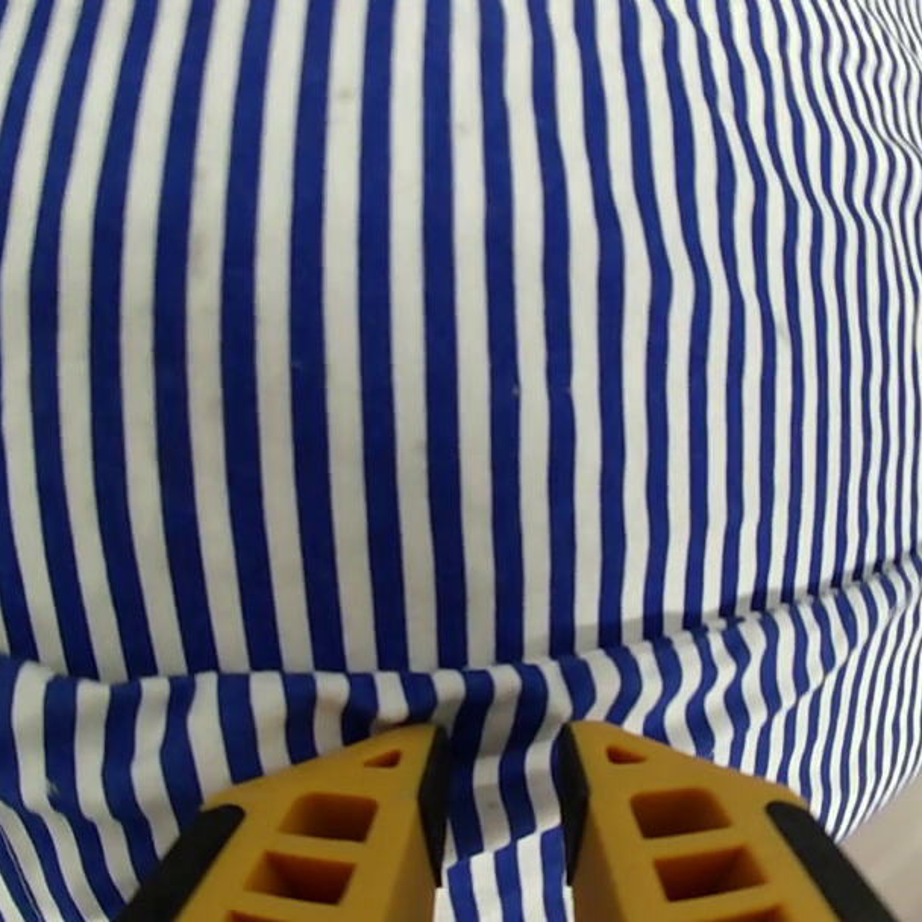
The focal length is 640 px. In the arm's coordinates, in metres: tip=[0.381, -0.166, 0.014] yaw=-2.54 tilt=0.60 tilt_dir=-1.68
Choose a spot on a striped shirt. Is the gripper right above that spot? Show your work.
Striped shirt: at (344, 369)
Going straight down, the gripper lands at: (482, 750)
Error right in the image ≈ -0.020 m
Error up in the image ≈ 0.060 m
Image right, in the arm's axes = (cos(yaw), sin(yaw)) = (cos(-2.54), sin(-2.54)) = (-0.824, -0.566)
Image up, in the arm's axes = (-sin(yaw), cos(yaw)) = (0.566, -0.824)
Move = error right × image right + error up × image up = -0.020 × (-0.824, -0.566) + 0.060 × (0.566, -0.824) = (0.050, -0.038) m
Target = tip + move = (0.381, -0.166) + (0.050, -0.038) = (0.431, -0.204) m
Distance to move = √(0.050² + (-0.038)²) = 0.063 m
Lined up (within 0.02 m)? 0.063 ≥ 0.02, so no
